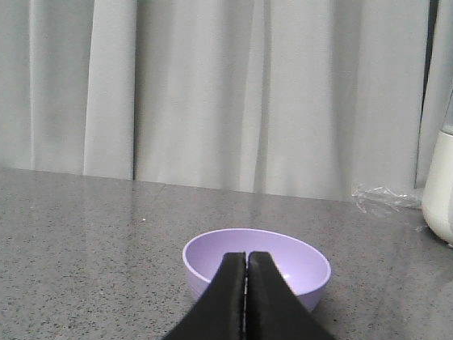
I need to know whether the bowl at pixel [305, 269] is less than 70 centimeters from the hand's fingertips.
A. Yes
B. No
A
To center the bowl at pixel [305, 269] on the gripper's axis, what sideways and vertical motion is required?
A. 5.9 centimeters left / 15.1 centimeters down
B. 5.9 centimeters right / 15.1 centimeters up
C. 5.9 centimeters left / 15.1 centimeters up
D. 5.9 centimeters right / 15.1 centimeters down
D
